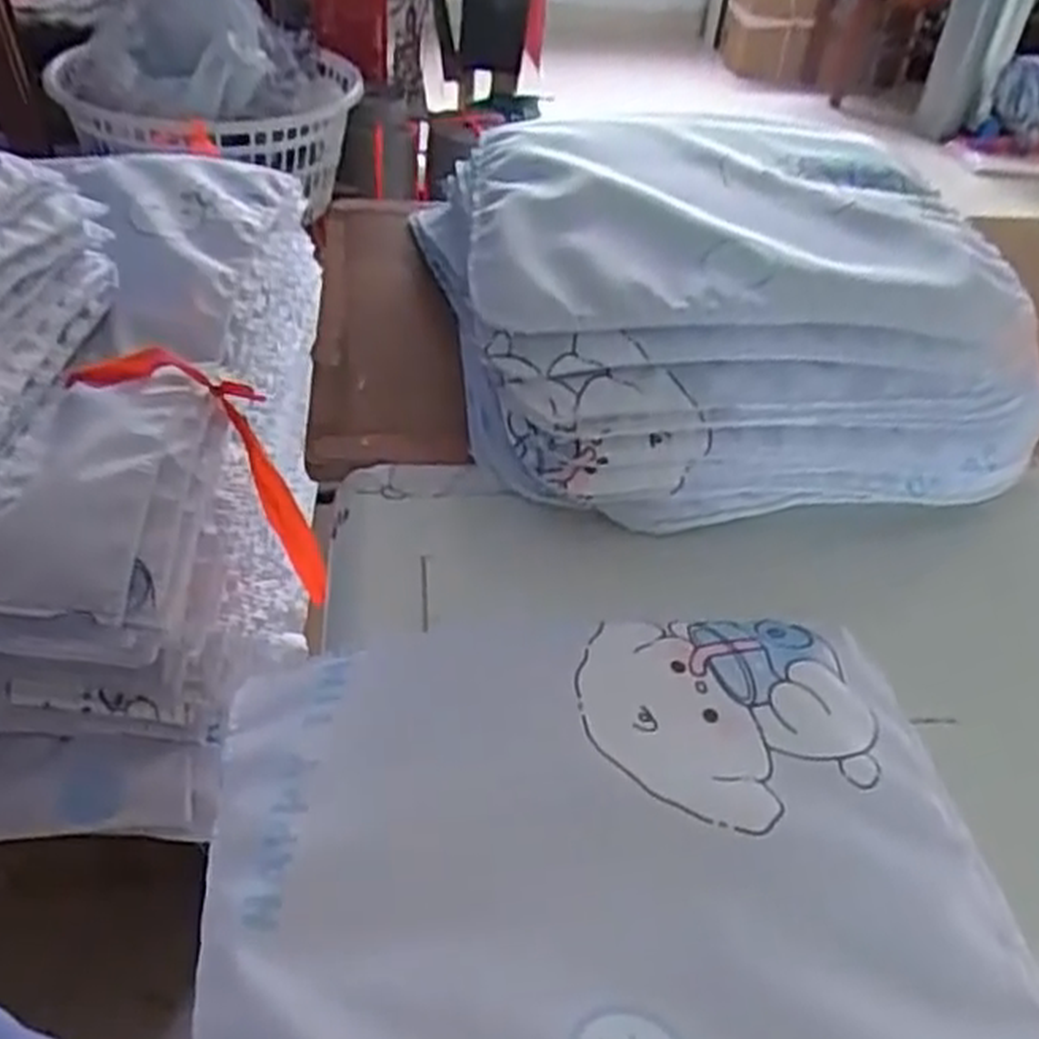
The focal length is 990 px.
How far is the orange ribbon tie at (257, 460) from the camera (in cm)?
85.8
